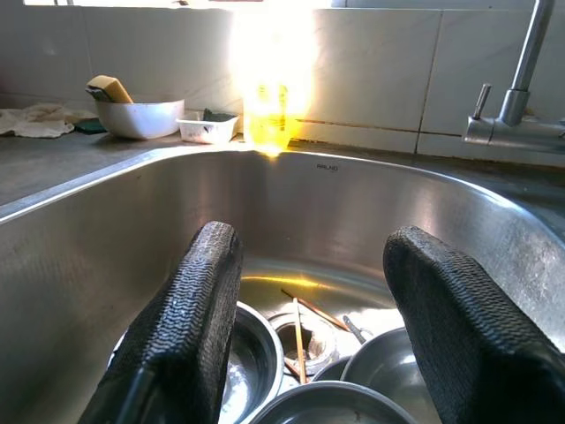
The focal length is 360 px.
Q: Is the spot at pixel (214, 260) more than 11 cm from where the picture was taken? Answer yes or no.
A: no
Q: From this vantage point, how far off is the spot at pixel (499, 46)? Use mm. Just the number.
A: 442
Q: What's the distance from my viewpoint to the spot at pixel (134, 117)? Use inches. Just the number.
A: 20.2
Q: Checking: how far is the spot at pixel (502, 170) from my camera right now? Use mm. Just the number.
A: 461
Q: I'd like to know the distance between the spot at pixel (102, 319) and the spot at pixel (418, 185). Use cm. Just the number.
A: 40.6
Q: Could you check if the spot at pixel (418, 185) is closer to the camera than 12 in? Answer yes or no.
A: no
